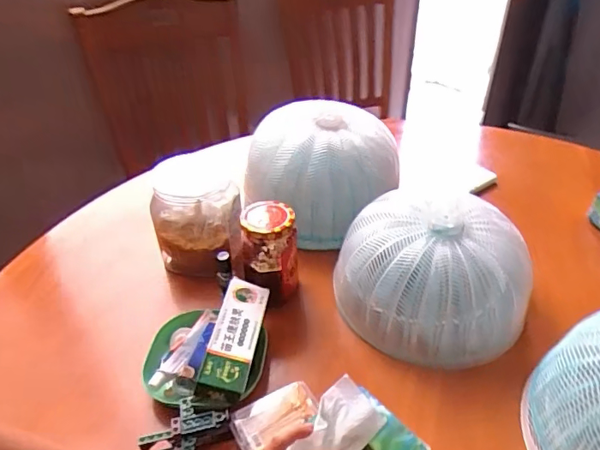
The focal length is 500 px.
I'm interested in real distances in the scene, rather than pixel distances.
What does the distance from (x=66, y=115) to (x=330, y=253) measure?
111.9cm

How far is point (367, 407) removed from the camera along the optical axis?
0.455 meters

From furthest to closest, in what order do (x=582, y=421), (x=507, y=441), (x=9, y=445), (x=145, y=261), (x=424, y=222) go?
1. (x=145, y=261)
2. (x=424, y=222)
3. (x=507, y=441)
4. (x=582, y=421)
5. (x=9, y=445)

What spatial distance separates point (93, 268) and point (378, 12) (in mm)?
1255

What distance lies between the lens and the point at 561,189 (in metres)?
0.914

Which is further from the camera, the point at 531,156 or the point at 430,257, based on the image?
the point at 531,156

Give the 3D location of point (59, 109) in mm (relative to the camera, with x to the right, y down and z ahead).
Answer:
(-692, -334, 1501)

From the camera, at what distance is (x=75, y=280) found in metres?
1.520

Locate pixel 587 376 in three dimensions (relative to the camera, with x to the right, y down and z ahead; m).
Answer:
(0.260, 0.137, 0.431)

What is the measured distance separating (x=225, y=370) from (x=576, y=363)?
0.337m

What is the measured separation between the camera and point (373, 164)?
737mm

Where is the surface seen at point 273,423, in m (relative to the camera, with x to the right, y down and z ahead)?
(-0.025, 0.193, 0.485)

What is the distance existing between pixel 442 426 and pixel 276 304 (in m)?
0.245

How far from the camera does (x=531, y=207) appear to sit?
91.6 cm

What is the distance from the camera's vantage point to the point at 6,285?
1.568 meters

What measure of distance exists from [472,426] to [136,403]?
128.2 cm

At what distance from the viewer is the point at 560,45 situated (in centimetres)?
231.6

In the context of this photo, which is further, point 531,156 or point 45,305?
point 45,305

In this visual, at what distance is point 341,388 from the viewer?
46.7 centimetres

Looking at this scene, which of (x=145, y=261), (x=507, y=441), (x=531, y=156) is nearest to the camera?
(x=507, y=441)

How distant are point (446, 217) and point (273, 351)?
10.85 inches

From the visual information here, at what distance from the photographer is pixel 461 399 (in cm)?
52.7

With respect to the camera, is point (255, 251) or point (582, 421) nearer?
point (582, 421)
